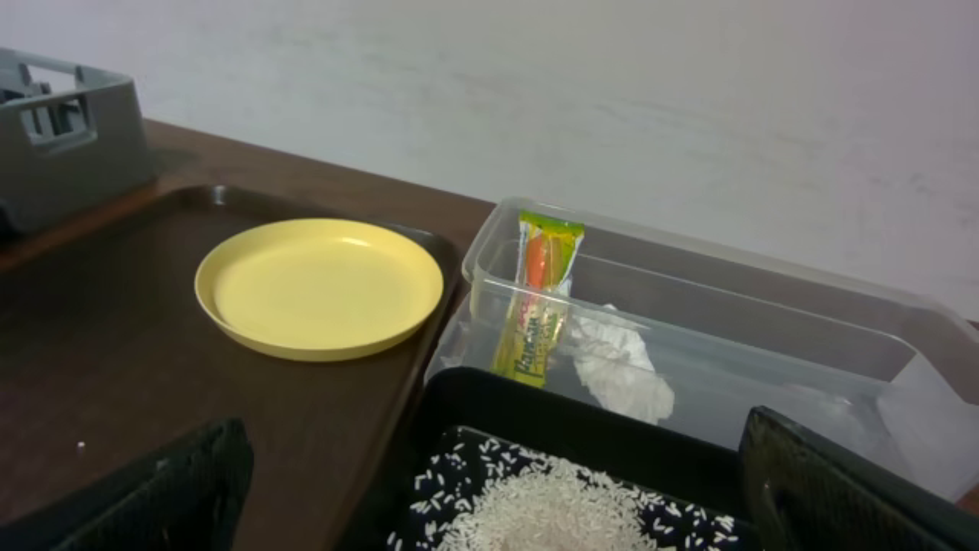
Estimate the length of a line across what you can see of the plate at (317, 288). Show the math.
Actual size ≈ 17.9 cm
Opposite edges: (196, 290), (441, 290)
Size in the image = 441 − 196 = 245 px
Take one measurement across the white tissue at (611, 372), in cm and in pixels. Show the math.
Actual size ≈ 4.5 cm
Opposite edges: (586, 387), (646, 352)
Size in the image = √((646 − 586)² + (387 − 352)²) = 69 px
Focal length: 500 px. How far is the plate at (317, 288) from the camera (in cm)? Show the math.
Distance = focal length × actual size ÷ size in the image = 500 × 17.9 ÷ 245 = 36.5 cm
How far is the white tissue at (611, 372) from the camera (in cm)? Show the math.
Distance = focal length × actual size ÷ size in the image = 500 × 4.5 ÷ 69 = 32.6 cm
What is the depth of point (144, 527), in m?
0.068
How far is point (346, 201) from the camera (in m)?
0.555
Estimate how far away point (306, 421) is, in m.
0.295
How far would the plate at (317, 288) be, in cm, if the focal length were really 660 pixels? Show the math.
Distance = focal length × actual size ÷ size in the image = 660 × 17.9 ÷ 245 = 48.2 cm
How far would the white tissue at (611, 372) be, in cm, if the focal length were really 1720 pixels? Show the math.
Distance = focal length × actual size ÷ size in the image = 1720 × 4.5 ÷ 69 = 112.2 cm
